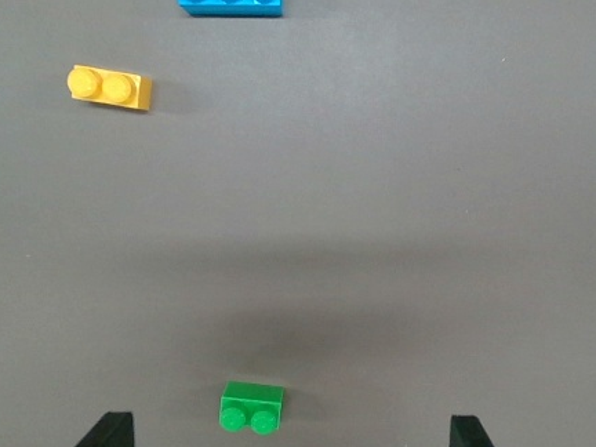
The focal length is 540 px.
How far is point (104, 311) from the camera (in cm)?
57.2
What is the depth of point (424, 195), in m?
0.558
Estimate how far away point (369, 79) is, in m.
0.537
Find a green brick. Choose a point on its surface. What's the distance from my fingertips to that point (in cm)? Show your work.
Where the fingertips would meet: at (295, 426), depth ≈ 16.4 cm
Green brick: at (249, 404), depth ≈ 56.0 cm
Forward = object depth - fingertip depth = 56.0 - 16.4 = 39.6 cm
Right of the fingertips ≈ -7.3 cm
Down from the fingertips ≈ 12.8 cm
Total distance = √(forward² + right² + down²) = √(39.6² + (-7.3)² + 12.8²) = 42.3 cm
